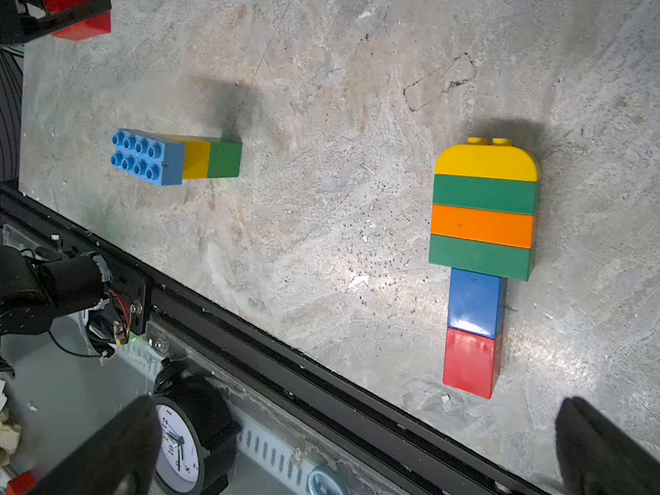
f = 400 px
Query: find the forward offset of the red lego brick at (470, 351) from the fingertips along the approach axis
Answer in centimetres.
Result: roughly 13.2 cm
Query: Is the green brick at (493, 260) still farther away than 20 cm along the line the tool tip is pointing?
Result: no
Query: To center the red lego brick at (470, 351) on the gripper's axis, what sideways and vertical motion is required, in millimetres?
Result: 76 mm to the right / 116 mm down
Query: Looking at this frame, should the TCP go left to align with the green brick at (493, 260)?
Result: no
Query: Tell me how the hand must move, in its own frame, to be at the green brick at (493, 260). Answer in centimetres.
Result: 8.8 cm to the right / 5.9 cm down / 14.7 cm forward
